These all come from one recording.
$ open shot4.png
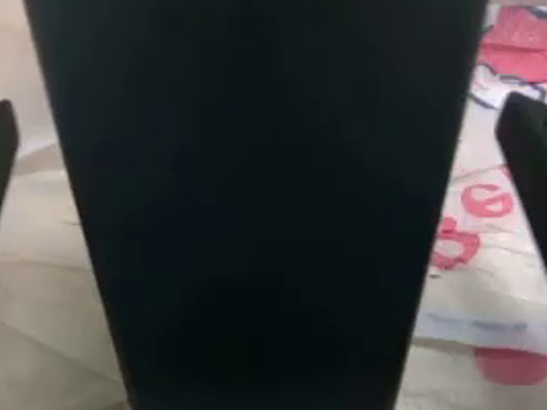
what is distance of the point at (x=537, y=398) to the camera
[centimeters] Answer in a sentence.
Relative to the camera, the point at (x=537, y=398) sits at a depth of 13.0cm.
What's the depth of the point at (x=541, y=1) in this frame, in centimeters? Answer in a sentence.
The distance from the camera to the point at (x=541, y=1) is 20.4cm.
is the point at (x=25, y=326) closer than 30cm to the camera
yes
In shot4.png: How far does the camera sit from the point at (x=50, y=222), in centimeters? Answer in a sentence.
In camera coordinates, the point at (x=50, y=222) has a depth of 15.1cm.
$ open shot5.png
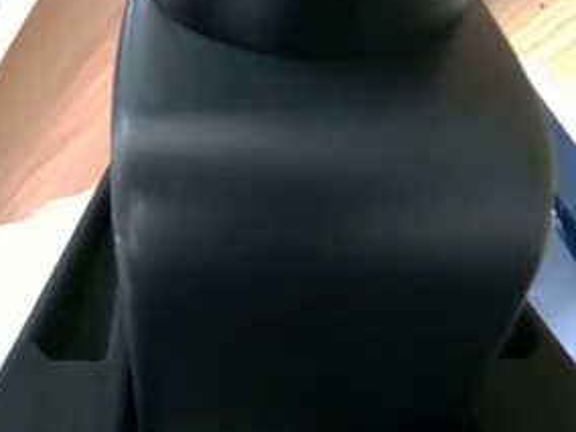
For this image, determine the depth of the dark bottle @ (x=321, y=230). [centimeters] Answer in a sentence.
From the viewpoint of this photo, the dark bottle @ (x=321, y=230) is 5.5cm away.
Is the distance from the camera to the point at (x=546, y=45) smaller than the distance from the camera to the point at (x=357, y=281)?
no
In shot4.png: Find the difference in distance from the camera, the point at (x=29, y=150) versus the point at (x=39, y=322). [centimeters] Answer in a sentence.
The range offset of the point at (x=29, y=150) beyond the point at (x=39, y=322) is 2.5cm.
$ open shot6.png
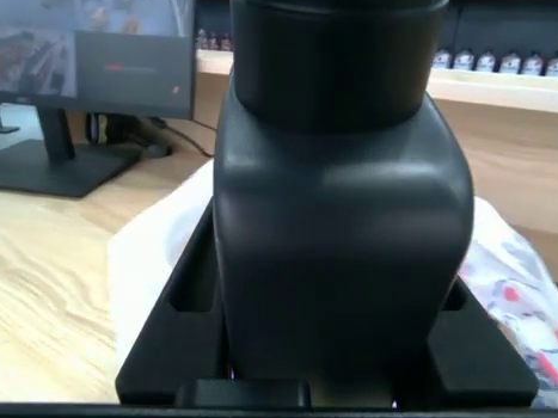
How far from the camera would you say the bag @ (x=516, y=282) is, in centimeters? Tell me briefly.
The bag @ (x=516, y=282) lies at roughly 30.9cm from the camera.
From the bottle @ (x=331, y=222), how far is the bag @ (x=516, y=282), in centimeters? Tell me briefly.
The bottle @ (x=331, y=222) and the bag @ (x=516, y=282) are 31.6cm apart.
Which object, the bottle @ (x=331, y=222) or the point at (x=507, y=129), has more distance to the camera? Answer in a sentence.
From the camera's viewpoint, the farther of the bottle @ (x=331, y=222) and the point at (x=507, y=129) is the point at (x=507, y=129).
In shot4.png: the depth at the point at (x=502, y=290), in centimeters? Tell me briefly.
From the lens, the point at (x=502, y=290) is about 14.4cm away.
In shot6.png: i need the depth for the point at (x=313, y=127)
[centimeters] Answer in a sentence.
The point at (x=313, y=127) has a depth from the camera of 5.8cm.
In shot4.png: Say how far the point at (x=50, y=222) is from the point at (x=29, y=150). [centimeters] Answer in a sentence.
The distance of the point at (x=50, y=222) from the point at (x=29, y=150) is about 2.1cm.
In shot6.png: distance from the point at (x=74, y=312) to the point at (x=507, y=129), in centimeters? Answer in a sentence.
In the real scene, the point at (x=74, y=312) and the point at (x=507, y=129) are separated by 48.9cm, point to point.
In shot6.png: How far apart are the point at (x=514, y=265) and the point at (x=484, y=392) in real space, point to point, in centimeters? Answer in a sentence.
From the point at (x=514, y=265) to the point at (x=484, y=392) it is 29.5cm.
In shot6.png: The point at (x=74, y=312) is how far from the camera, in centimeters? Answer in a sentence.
From where the picture was taken, the point at (x=74, y=312) is about 32.6cm away.
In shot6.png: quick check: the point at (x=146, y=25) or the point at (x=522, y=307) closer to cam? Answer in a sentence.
Between the point at (x=146, y=25) and the point at (x=522, y=307), the one closer to the camera is the point at (x=522, y=307).
